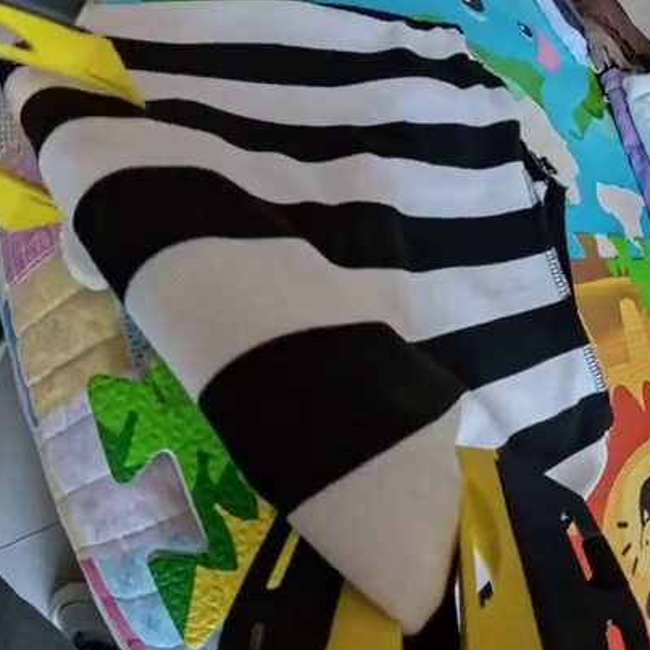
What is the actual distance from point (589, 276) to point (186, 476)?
0.505 m

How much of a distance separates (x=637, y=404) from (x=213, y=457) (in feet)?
1.713

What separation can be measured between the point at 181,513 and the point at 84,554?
104 mm

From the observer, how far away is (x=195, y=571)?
240 mm

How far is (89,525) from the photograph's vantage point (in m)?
0.280

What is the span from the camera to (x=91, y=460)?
0.283m

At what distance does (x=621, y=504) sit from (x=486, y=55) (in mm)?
609

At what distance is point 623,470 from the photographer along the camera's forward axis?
1.419 ft

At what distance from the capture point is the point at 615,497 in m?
0.412

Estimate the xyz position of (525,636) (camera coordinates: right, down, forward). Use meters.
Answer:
(0.030, 0.047, 0.054)

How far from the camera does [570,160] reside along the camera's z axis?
0.587 metres

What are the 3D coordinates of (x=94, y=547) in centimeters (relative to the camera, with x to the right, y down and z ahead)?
(-17.0, 14.0, 27.8)

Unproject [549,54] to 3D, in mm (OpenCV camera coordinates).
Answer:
(343, -493, 676)

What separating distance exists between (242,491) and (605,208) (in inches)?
25.14

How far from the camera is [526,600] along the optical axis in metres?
0.060

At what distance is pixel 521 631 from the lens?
0.180ft

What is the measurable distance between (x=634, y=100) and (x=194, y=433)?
0.883 metres

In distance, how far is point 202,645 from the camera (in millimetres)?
241
